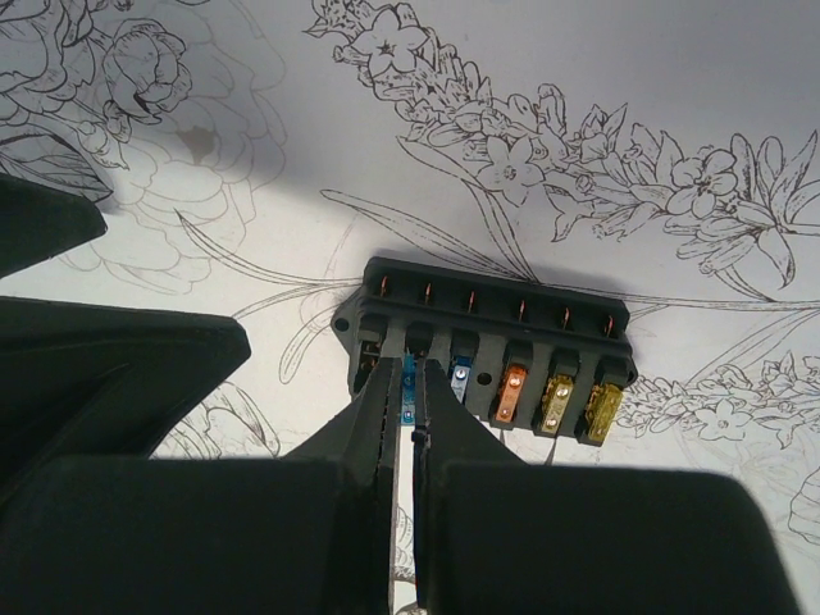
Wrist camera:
1. how much distance between gripper fingers and the thin blue fuse at pixel (x=408, y=372)
Around 2.1 cm.
